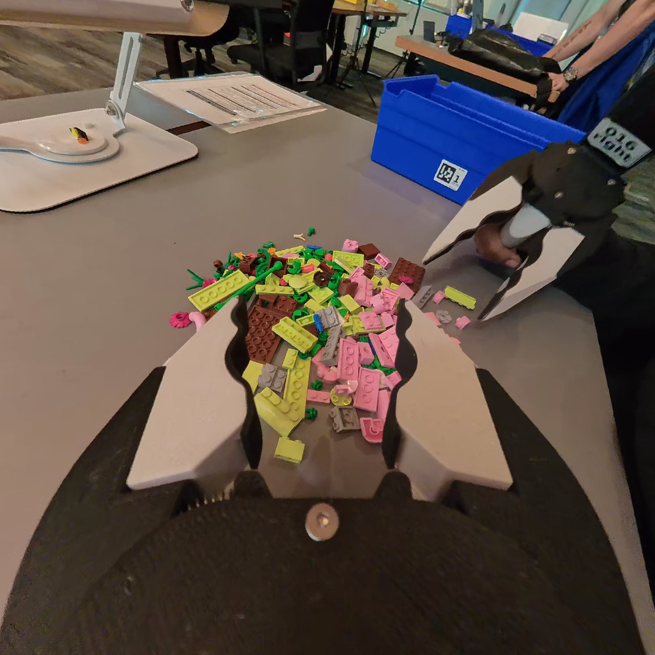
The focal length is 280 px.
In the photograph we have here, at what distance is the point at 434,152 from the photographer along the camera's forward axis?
0.416m

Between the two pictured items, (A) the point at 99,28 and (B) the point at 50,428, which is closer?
(B) the point at 50,428

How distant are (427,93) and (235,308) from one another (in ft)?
2.058

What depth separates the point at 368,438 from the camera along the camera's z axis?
180mm

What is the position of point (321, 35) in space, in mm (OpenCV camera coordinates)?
(-42, -1957, 1902)

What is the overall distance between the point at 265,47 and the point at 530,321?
2429 millimetres

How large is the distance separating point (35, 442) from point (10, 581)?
60mm

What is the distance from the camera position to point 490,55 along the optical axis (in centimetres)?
121.3

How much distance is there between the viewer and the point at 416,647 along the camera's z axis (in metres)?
0.038

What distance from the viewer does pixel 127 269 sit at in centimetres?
23.4

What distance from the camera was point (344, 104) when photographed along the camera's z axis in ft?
9.941

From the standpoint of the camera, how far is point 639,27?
3.604 ft

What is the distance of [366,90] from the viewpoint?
3516 mm

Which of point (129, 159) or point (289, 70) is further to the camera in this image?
point (289, 70)

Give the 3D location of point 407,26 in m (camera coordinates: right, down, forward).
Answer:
(1.362, -5.106, 4.819)

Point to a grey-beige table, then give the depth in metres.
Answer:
(98, 283), 0.221 metres

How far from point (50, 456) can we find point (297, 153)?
458 millimetres

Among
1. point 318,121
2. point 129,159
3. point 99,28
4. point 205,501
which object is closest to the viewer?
point 205,501
